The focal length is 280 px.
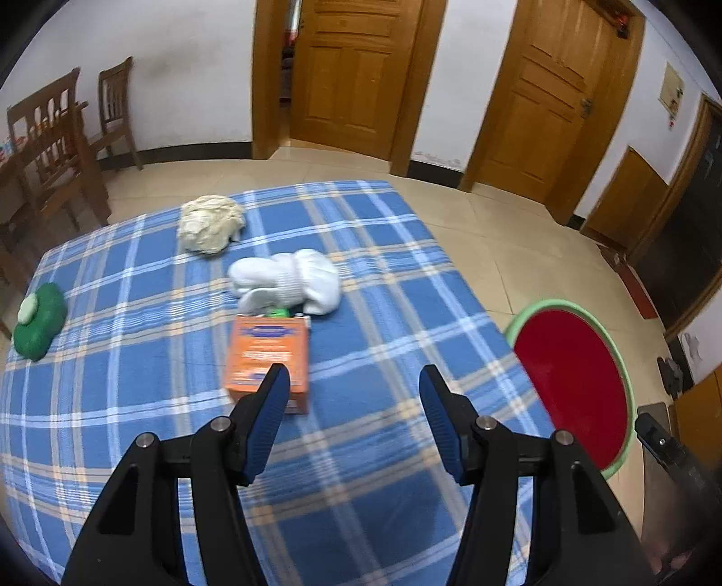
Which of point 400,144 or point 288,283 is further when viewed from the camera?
point 400,144

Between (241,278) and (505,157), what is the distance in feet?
6.665

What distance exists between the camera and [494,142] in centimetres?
150.2

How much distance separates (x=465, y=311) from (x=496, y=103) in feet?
5.236

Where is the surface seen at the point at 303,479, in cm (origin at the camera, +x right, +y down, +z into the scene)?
(-3.3, 11.1, 14.1)

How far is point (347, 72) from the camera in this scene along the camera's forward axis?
132.8 centimetres

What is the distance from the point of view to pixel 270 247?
0.262m

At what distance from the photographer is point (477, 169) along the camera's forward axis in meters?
1.505

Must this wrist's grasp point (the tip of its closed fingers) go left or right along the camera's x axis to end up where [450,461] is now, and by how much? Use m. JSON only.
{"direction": "right", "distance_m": 0.028}

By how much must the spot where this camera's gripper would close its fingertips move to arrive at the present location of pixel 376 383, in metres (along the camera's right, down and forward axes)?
(0.013, 0.025, 0.058)

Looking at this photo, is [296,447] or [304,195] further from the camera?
[304,195]

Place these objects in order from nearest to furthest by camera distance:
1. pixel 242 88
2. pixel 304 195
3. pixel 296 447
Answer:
pixel 296 447
pixel 304 195
pixel 242 88

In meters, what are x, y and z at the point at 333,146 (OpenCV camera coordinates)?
(-0.173, -1.076, 1.752)

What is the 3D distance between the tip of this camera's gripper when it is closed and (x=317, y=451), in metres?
0.070

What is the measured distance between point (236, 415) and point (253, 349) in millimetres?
70

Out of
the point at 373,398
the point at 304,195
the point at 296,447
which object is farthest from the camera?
the point at 304,195

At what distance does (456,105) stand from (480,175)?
640 mm

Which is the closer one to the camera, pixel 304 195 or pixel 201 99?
pixel 304 195

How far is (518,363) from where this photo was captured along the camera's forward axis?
210mm

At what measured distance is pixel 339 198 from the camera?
33.0 centimetres

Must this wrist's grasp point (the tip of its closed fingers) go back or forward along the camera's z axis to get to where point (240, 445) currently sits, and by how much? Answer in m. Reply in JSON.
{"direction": "back", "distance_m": 0.064}

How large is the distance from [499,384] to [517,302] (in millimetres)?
1036

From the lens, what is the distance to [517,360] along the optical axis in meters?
0.212

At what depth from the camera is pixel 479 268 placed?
45.43 inches

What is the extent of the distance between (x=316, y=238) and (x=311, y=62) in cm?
183.6

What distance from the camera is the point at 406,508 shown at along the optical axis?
0.135 m

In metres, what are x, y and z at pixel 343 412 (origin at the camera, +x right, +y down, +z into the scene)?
(-0.010, 0.076, 0.173)
